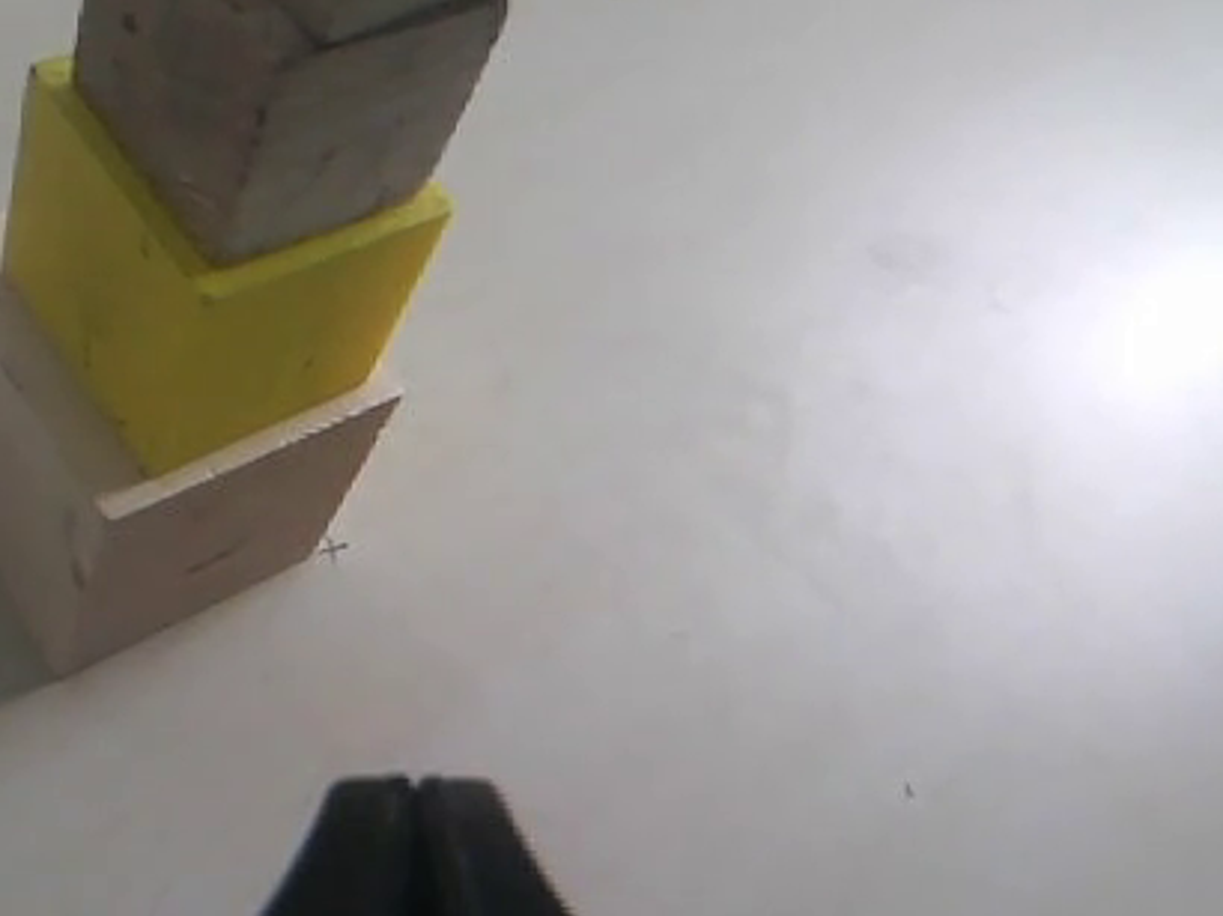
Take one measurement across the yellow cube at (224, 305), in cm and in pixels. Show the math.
Physical size ~ 8.0 cm
Endpoints: (6, 231), (376, 357)
Size in pixels = sqrt((376 - 6)**2 + (357 - 231)**2) = 391 px
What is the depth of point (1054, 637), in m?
0.472
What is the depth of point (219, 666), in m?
0.376
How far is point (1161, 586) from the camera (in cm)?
49.9
